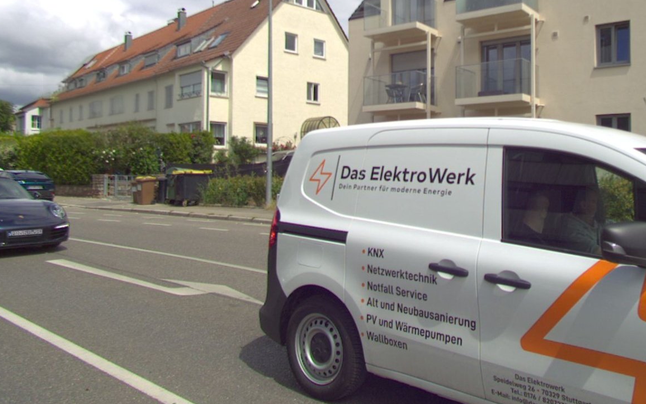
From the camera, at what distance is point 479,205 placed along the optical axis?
3273 mm

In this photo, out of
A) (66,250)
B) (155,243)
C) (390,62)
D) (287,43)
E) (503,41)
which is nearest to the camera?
(66,250)

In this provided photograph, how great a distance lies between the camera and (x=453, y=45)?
19319mm

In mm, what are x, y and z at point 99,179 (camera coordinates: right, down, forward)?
(-10320, -1084, 27516)

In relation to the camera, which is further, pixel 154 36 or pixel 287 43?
pixel 154 36

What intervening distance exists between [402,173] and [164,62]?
40448 millimetres

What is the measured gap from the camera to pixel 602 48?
53.3 feet

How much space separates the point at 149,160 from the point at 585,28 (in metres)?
21.1

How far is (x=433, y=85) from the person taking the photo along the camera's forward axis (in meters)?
19.8

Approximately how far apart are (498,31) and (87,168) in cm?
2043

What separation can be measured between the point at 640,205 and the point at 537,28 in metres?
16.8

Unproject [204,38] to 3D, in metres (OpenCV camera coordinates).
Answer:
(-7.96, -10.82, 38.44)

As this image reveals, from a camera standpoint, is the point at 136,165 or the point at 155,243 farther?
the point at 136,165

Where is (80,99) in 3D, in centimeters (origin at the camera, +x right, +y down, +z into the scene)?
(-2149, -904, 5232)

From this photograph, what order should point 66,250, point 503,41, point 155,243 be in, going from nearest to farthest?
1. point 66,250
2. point 155,243
3. point 503,41

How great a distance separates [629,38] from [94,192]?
78.0 feet

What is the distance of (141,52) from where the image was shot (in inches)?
1835

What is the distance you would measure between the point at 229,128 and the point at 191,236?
20909 mm

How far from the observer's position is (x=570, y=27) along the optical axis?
54.2ft

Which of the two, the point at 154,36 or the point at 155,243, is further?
the point at 154,36

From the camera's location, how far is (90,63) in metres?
62.9

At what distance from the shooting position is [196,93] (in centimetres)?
3315

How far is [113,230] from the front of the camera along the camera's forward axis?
1420 centimetres
